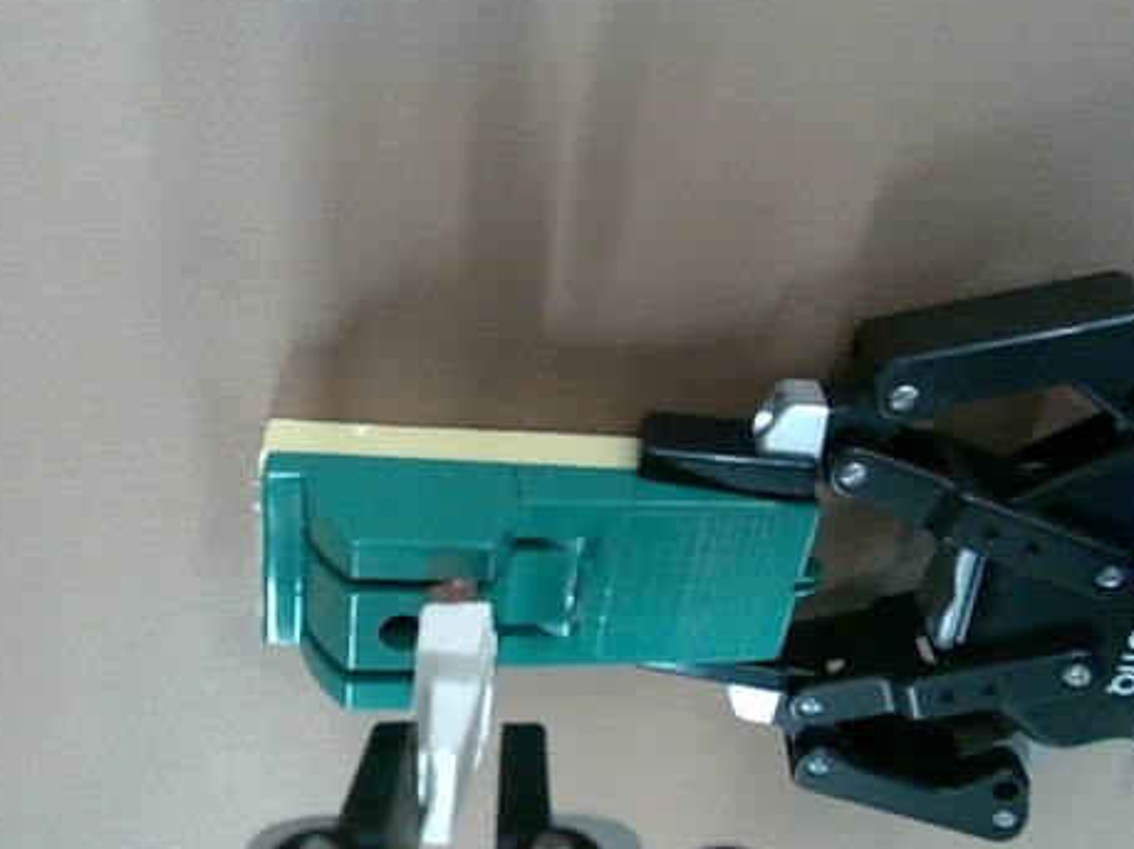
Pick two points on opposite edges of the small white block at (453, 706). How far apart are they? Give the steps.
Physical span ≈ 3.9 cm
Edges: (447, 843), (458, 601)
Apparent span = √((458 - 447)² + (843 - 601)²) = 242 px
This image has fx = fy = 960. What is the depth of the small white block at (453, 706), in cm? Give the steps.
Depth = focal length · physical span / apparent span = 960 · 3.9 / 242 = 15.5 cm
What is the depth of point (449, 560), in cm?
18.1
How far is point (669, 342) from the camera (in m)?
0.21
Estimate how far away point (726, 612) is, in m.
0.21
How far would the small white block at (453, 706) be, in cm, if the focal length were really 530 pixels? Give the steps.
Depth = focal length · physical span / apparent span = 530 · 3.9 / 242 = 8.5 cm
